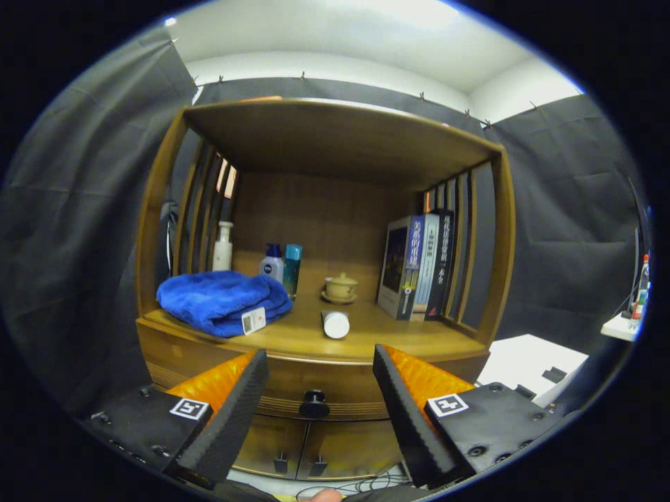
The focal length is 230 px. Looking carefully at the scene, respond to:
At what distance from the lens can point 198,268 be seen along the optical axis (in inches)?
17.37

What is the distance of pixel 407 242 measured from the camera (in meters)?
0.446

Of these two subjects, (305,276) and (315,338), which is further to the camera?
(305,276)

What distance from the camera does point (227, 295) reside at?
0.299m

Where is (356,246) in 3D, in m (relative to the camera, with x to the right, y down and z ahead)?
(0.061, -0.014, 0.620)

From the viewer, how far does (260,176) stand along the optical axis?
58.9 centimetres

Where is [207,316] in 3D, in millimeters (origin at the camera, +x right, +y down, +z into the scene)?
(-163, 98, 244)

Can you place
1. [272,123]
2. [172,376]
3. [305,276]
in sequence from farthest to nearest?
[305,276] > [272,123] > [172,376]

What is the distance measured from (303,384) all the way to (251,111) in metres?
0.481

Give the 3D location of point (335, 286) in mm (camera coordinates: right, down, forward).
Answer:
(1, 98, 532)

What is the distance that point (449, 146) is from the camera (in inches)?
12.93

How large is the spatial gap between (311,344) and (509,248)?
14.09 inches

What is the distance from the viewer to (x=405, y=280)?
439mm

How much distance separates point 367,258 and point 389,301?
0.167m

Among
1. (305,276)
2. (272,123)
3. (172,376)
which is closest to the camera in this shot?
(172,376)

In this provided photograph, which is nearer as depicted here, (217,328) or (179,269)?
(217,328)

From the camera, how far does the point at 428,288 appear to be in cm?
43.9

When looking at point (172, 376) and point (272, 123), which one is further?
point (272, 123)

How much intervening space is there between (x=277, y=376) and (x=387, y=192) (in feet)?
1.901

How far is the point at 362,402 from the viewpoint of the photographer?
0.255 metres

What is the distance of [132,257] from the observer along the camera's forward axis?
0.666 meters

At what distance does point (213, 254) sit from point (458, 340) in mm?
564

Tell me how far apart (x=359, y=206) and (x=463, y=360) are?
505 mm
